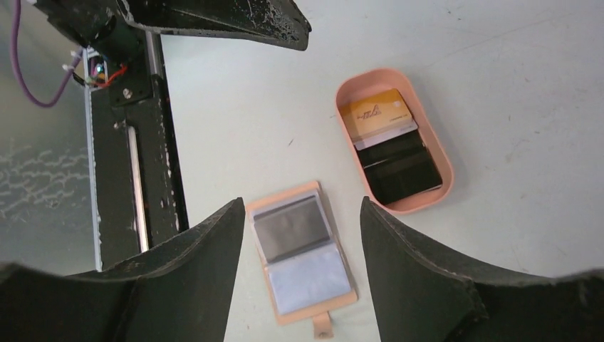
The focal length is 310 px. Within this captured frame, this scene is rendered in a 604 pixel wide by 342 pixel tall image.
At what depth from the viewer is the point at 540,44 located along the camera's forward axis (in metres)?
0.43

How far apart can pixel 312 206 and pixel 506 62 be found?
34.1cm

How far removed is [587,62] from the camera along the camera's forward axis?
41.2cm

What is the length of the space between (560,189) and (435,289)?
42.1cm

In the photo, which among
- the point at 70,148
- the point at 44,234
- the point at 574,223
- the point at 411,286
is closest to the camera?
the point at 411,286

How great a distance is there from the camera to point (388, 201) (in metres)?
0.39

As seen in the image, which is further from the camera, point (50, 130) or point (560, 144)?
point (50, 130)

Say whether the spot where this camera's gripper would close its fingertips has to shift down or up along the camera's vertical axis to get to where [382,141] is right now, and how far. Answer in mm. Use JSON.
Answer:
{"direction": "up", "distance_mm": 56}

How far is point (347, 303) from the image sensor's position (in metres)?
0.37

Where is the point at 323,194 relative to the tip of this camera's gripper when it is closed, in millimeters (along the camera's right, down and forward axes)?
(27, 15, 264)

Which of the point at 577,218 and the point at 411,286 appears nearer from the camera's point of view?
the point at 411,286

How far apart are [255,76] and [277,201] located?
20.4 cm

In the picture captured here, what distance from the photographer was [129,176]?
0.46 meters

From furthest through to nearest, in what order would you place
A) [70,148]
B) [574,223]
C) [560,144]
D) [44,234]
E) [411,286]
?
[70,148] > [44,234] > [560,144] > [574,223] > [411,286]

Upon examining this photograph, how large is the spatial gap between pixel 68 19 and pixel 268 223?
36.7cm

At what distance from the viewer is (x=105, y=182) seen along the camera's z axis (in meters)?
0.46

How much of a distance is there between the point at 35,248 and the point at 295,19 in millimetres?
534

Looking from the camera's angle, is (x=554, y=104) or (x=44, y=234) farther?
(x=44, y=234)

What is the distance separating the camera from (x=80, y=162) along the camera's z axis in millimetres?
474

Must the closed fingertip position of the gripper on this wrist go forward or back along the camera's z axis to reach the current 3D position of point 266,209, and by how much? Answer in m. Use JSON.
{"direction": "forward", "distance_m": 0.252}

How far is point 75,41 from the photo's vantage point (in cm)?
42.5

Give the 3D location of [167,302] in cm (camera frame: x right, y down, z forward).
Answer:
(-3.0, 2.8, 6.6)

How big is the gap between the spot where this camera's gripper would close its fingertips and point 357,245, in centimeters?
26.2

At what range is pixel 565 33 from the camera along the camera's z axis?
42.7 cm

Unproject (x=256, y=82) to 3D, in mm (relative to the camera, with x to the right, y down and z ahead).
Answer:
(-74, -137, 474)

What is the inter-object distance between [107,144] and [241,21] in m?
0.44

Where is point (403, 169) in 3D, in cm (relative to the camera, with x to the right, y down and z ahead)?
(12.7, -0.3, 39.4)
